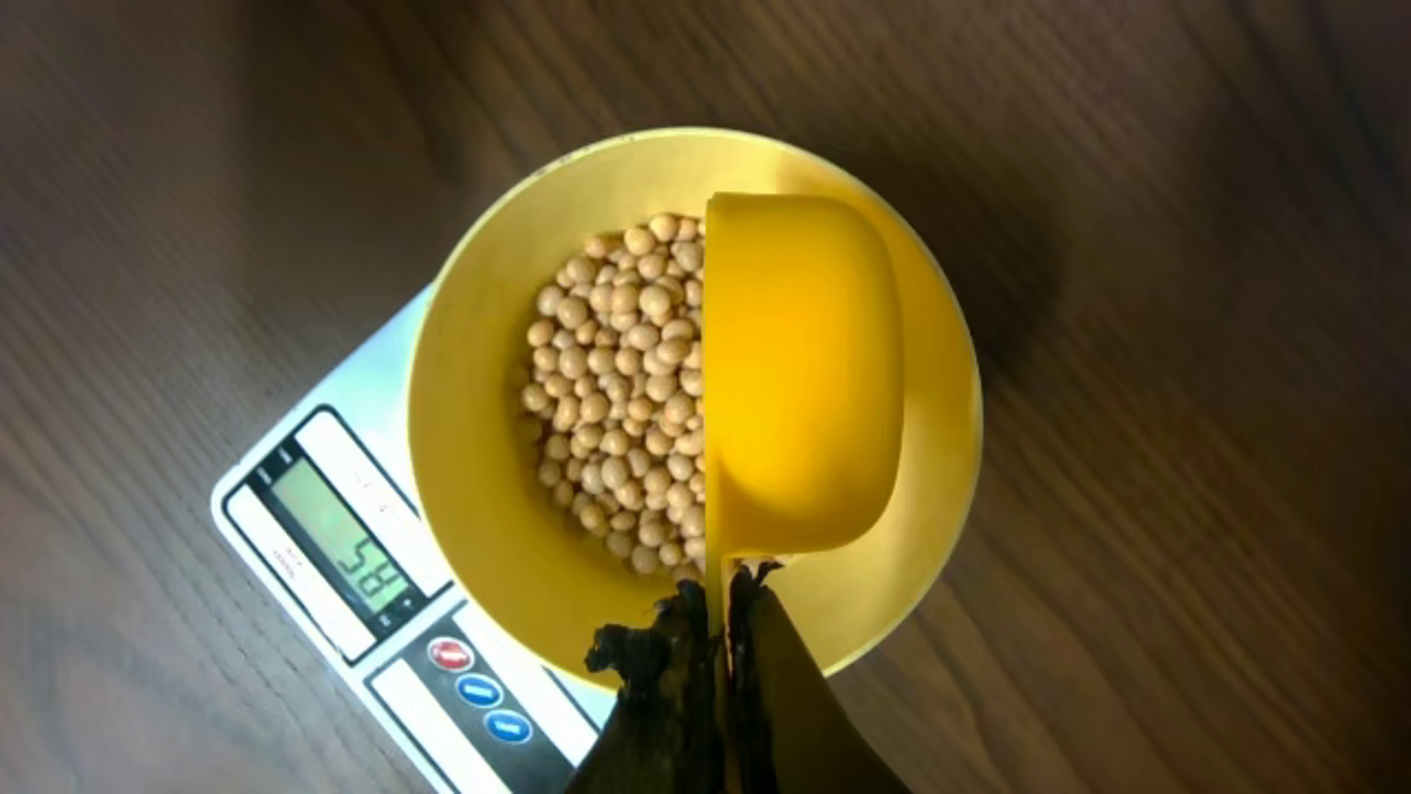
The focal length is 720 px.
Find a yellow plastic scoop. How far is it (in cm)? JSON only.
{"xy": [801, 323], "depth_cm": 10.0}
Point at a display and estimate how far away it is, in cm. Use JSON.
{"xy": [336, 530], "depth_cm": 22.1}
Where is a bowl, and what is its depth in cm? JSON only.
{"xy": [541, 576], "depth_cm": 16.8}
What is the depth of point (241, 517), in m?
0.225
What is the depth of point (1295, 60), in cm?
21.2
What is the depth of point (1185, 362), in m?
0.220
